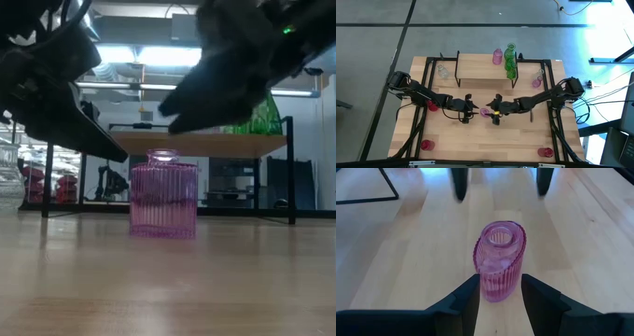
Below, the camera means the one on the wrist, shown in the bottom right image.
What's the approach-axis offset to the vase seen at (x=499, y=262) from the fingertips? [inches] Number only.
0.8
